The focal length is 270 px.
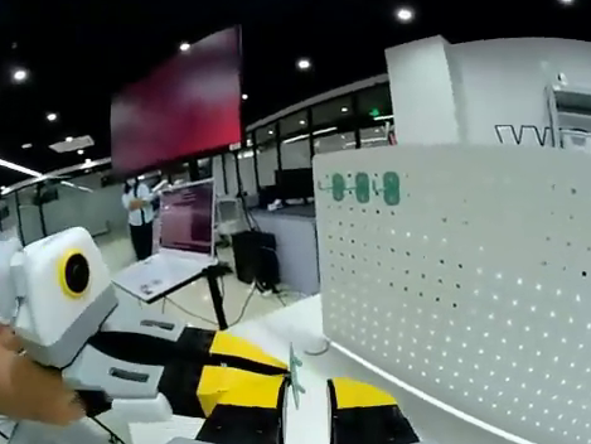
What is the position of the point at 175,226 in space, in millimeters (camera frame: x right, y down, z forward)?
(-413, 6, 858)

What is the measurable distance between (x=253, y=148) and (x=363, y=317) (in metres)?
5.723

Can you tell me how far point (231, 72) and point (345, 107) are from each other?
3.767 metres

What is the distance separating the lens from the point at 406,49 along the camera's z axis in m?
2.213

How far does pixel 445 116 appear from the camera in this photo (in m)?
2.086

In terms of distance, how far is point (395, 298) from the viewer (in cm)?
35.5

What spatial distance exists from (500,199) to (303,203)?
296.0 centimetres

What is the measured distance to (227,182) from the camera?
6.294 metres

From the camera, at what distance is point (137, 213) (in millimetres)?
3408

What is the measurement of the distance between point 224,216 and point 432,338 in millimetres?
5204

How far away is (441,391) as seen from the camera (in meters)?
0.290

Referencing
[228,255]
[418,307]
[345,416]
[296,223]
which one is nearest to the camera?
[345,416]

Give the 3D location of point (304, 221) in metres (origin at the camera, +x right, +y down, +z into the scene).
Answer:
(0.078, -0.006, 2.373)

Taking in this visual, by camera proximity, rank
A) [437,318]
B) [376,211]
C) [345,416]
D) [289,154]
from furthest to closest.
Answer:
[289,154]
[376,211]
[437,318]
[345,416]

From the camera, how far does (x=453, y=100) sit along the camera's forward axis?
6.506 feet

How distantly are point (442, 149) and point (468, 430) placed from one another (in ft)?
1.255

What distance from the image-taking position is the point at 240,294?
2.679 m

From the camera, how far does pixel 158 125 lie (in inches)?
26.97

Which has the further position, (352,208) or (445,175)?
(352,208)

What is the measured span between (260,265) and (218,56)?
2234 millimetres

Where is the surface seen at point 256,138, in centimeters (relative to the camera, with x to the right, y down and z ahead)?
(-85.9, -185.5, 562.8)

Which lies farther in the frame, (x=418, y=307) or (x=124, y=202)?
(x=124, y=202)

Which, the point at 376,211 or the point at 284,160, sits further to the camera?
the point at 284,160
